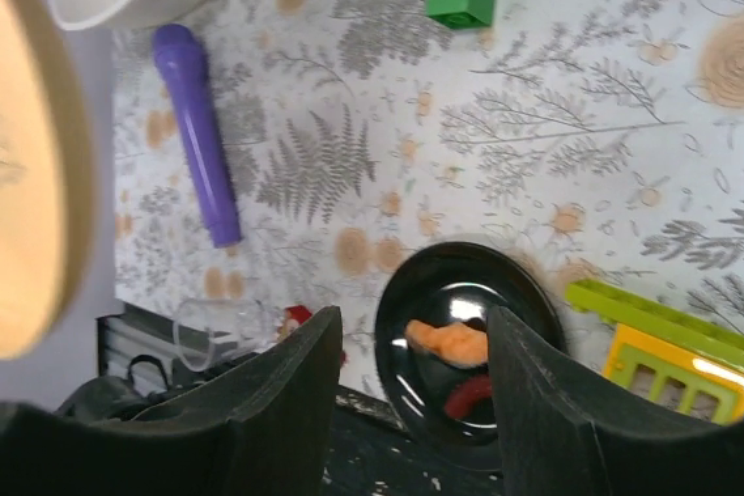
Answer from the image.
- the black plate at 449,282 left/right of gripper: Right.
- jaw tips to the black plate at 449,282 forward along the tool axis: 12.8 cm.
